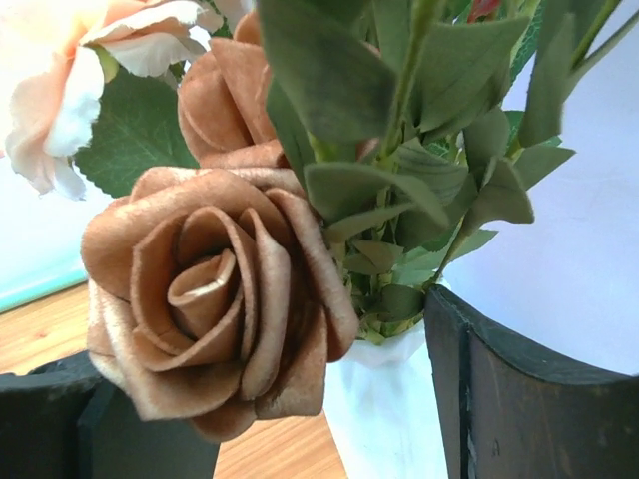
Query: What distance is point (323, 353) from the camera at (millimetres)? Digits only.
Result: 77
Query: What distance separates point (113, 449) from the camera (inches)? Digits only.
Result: 2.7
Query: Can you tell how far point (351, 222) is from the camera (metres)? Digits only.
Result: 0.086
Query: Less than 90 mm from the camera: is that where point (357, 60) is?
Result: Yep.
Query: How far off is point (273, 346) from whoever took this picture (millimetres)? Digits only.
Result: 72
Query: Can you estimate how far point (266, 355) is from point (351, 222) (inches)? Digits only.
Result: 1.2
